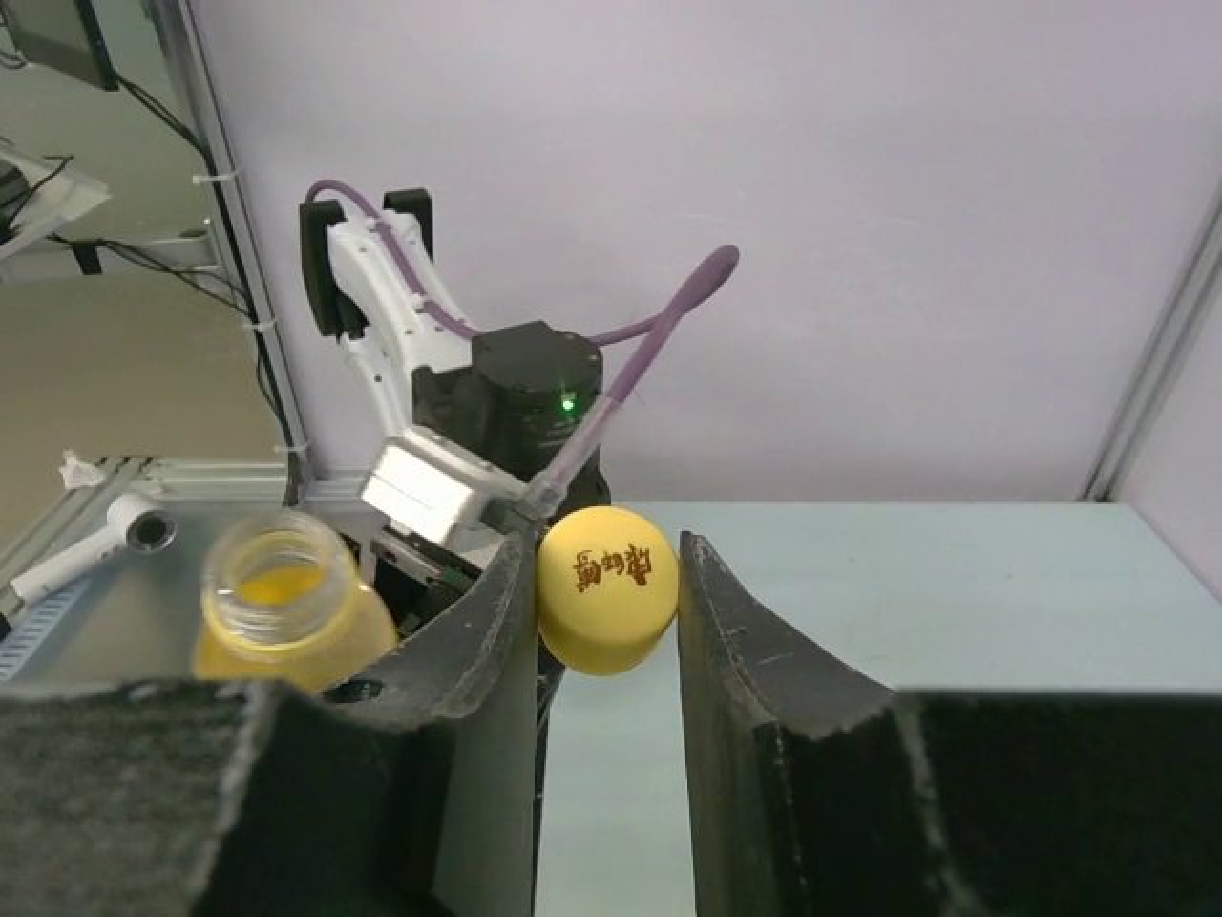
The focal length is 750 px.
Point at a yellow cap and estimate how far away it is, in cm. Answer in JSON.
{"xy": [608, 568], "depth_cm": 12.4}
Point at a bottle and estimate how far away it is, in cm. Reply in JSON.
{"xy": [291, 612], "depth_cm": 15.4}
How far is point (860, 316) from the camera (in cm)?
84.5
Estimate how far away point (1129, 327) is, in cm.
85.2
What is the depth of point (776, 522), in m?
0.892
